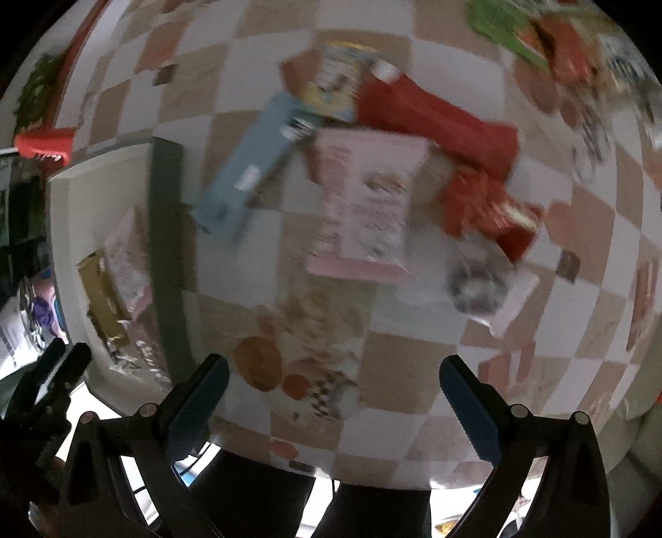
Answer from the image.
Prompt: Find the distance between the spot at pixel (410,100) and the long red packet located at (435,120).
Response: Around 0.017m.

Prompt: Find a crumpled red-orange wrapper. Give the pixel, then the depth in m.
Response: (488,207), 0.110m

Prompt: Locate a pink bag and estimate the distance from the camera (m).
Response: (366,203), 0.129m

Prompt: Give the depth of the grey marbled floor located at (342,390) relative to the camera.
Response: I can't find the grey marbled floor in this picture.

Prompt: is the spot at pixel (232,147) behind the checkered tablecloth located at (414,364) depth-wise
Yes or no?
Response: No

